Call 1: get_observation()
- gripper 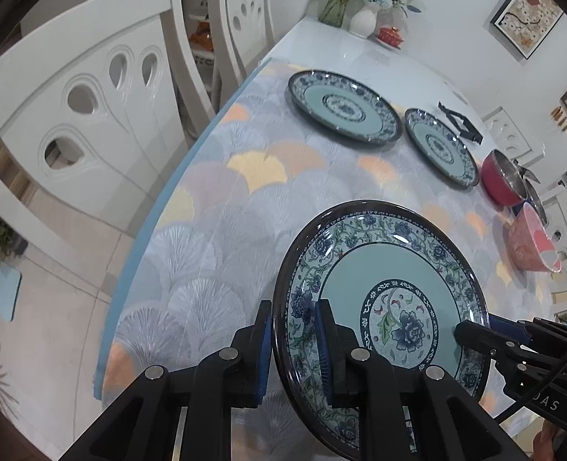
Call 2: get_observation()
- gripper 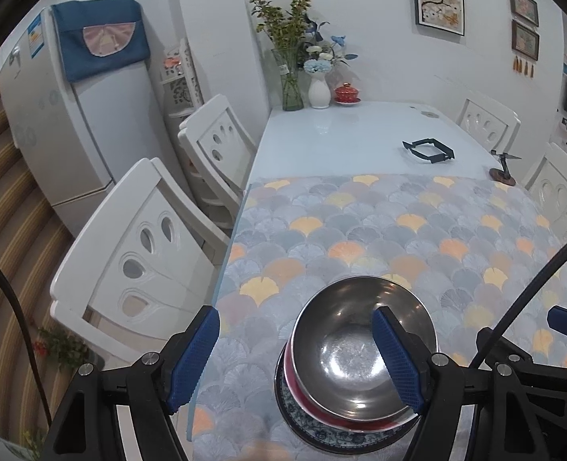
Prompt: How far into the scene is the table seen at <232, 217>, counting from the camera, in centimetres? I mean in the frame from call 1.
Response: 19.4

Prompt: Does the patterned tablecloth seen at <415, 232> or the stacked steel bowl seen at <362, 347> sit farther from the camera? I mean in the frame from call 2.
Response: patterned tablecloth

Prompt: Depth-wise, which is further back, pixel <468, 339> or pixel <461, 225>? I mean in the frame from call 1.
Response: pixel <461, 225>

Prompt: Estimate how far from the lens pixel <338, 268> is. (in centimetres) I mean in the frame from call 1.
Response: 14.3

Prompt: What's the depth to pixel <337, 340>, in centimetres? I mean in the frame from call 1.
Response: 8.5

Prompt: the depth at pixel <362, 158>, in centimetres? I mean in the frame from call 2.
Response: 59.3

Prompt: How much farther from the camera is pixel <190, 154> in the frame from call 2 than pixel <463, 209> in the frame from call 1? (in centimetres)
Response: 27.1

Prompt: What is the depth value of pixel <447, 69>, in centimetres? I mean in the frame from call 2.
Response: 78.5

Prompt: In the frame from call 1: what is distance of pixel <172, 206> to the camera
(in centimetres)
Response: 18.3

